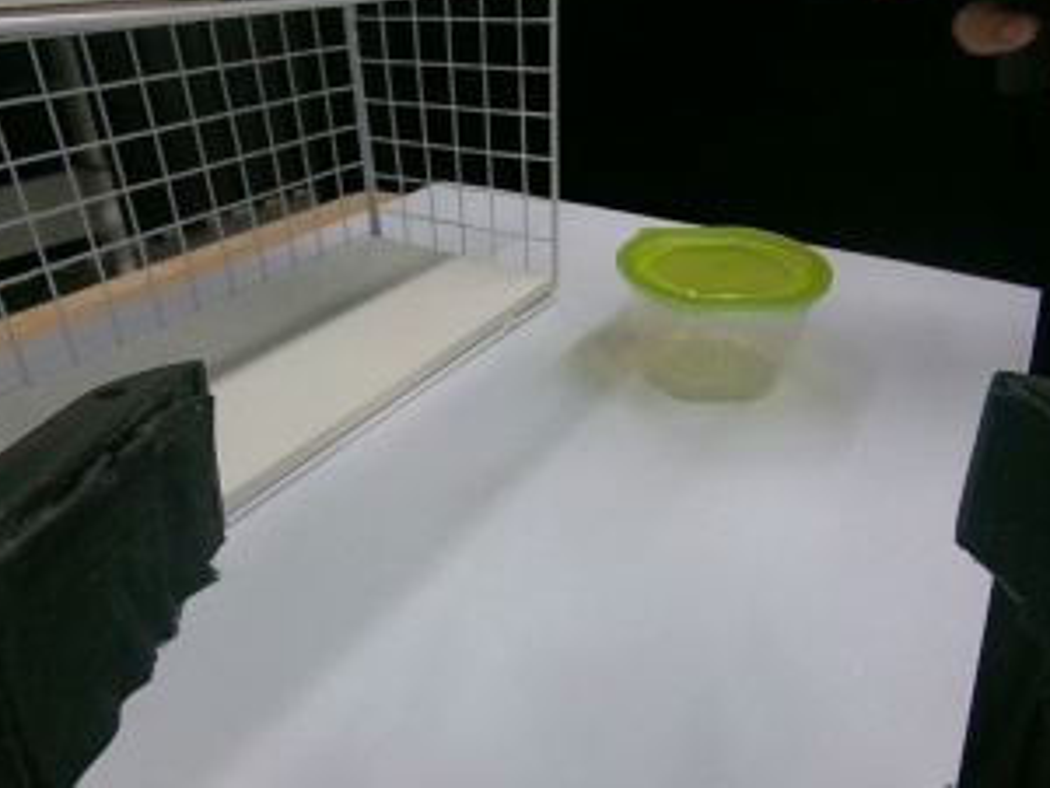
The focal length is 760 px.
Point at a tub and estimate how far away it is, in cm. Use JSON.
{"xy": [722, 313], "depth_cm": 34.5}
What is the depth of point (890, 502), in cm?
31.4
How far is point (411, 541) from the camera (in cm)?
29.9
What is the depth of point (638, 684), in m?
0.238
